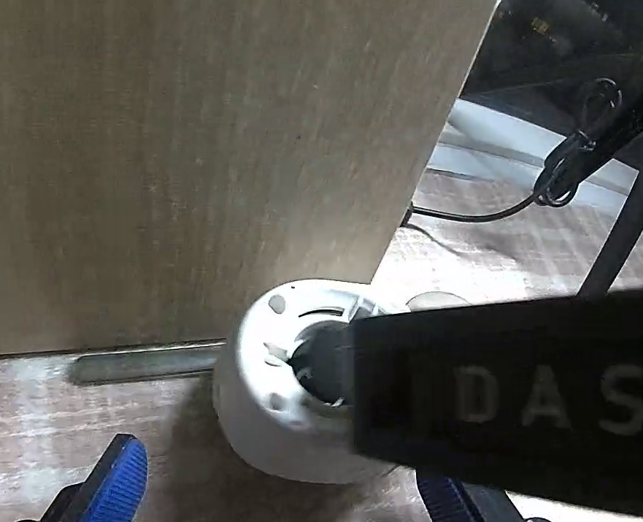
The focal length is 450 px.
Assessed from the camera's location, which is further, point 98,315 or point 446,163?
point 446,163

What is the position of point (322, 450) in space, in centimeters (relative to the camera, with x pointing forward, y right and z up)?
(9.7, 0.1, -4.3)

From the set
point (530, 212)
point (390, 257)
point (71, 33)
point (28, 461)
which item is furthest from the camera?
point (530, 212)

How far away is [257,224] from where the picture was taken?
129mm

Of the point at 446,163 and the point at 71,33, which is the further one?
the point at 446,163

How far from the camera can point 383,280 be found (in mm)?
195

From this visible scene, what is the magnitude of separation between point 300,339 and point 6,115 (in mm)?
91

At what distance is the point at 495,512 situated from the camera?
0.077m

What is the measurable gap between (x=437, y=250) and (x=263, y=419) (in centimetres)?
14.7

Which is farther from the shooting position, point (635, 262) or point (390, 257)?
point (635, 262)

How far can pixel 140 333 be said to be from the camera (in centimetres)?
14.1

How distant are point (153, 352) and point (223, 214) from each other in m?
0.056

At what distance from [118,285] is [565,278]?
9.86 inches

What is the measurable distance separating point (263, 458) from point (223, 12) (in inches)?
4.08

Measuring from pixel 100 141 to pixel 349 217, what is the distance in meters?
0.077

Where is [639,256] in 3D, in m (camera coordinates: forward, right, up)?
(0.329, 0.286, 0.012)

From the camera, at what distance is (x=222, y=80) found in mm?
95

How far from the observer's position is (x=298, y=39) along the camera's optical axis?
9.3 cm

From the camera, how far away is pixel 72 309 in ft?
0.407

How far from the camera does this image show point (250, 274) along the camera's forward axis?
14.2 cm

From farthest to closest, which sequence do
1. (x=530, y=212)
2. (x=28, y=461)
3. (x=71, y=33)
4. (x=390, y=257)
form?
(x=530, y=212)
(x=390, y=257)
(x=28, y=461)
(x=71, y=33)

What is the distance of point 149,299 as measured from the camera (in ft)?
0.437

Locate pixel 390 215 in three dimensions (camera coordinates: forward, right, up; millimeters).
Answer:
(144, 22, 15)
